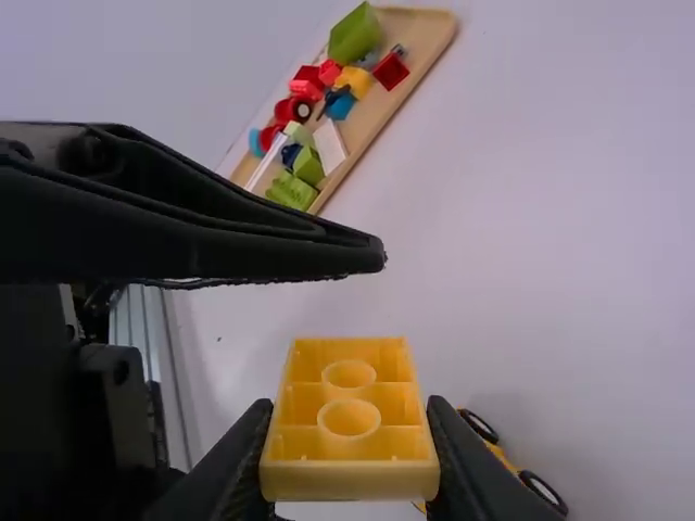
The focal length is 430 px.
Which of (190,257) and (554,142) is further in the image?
(554,142)

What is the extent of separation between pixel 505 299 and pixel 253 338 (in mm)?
289

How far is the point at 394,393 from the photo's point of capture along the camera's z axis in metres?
0.096

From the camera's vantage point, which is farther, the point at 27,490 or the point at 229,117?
the point at 229,117

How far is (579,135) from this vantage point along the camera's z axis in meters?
0.305

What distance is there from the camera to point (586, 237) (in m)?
0.270

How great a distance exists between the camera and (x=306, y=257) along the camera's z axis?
7.8 centimetres

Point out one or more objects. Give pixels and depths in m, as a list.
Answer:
- yellow block [348,479]: 0.075 m

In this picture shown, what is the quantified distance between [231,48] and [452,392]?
2.218 ft

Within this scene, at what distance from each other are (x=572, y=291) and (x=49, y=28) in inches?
30.22

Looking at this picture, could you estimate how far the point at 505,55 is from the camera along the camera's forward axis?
393 millimetres

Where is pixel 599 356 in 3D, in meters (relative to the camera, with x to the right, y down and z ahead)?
(0.141, 0.051, 0.237)

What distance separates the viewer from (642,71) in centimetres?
29.3

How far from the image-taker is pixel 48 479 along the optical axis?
11.6cm

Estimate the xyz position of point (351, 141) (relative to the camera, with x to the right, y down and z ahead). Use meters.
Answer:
(0.003, -0.147, 0.505)

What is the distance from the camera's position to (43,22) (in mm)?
611

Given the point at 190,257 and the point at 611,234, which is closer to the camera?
the point at 190,257

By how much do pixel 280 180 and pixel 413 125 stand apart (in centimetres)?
18.2
